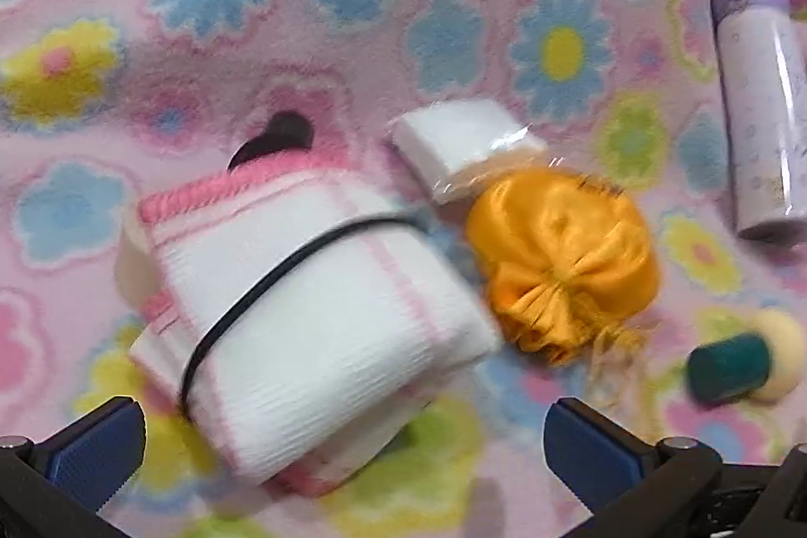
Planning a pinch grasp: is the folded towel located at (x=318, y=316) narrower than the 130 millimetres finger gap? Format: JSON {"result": true}
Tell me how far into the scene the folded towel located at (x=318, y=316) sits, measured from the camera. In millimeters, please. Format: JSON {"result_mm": 134}
